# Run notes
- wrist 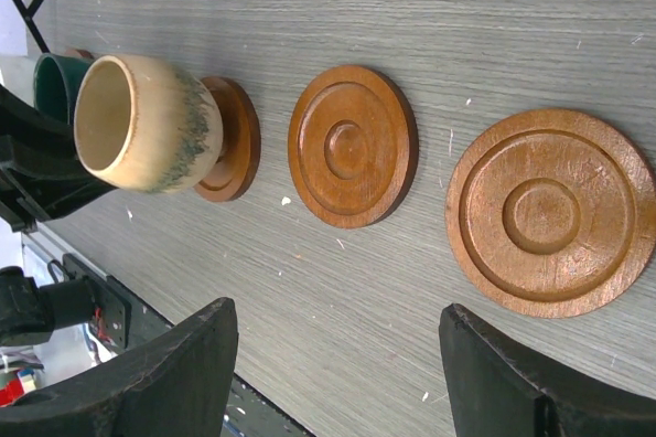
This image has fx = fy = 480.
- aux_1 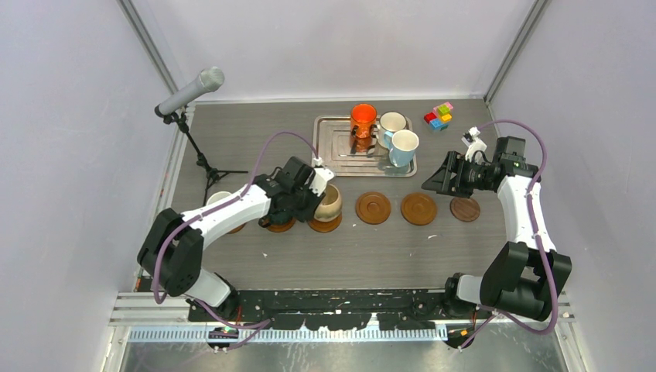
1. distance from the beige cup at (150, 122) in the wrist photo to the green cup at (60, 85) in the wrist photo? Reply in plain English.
About 8.8 inches apart.
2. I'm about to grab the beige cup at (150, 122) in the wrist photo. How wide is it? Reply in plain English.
4.5 inches or so.
